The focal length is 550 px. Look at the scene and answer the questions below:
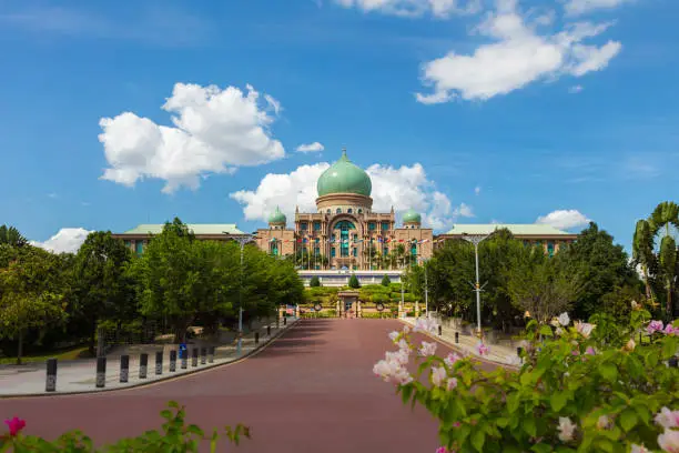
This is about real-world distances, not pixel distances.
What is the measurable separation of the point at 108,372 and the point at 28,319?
812 cm

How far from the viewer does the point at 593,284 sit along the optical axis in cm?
4025

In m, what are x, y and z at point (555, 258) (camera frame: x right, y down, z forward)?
(15.36, 2.25, 39.38)

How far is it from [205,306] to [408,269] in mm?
49416

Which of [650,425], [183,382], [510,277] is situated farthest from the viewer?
[510,277]

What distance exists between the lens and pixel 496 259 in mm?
42062

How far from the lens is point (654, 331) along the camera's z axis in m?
5.80

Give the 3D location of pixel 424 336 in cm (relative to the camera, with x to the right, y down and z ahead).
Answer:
(676, 879, 4406)

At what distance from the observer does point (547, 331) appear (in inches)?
189

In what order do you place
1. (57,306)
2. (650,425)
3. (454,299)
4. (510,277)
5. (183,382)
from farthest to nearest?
(454,299) > (510,277) > (57,306) > (183,382) > (650,425)

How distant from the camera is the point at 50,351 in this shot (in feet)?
129

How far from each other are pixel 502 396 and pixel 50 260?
33.8m

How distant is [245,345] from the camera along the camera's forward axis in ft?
120

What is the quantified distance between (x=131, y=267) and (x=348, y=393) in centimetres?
2135

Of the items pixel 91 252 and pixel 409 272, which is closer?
pixel 91 252

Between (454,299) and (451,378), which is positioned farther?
(454,299)

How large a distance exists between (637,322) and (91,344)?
3756 cm

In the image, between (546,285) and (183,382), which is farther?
(546,285)

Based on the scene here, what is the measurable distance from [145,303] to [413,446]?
24.4 m

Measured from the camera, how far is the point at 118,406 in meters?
15.3

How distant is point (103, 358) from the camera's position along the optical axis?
62.8ft

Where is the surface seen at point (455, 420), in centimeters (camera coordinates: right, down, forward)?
(87, 146, 416)

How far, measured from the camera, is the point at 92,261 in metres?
36.6
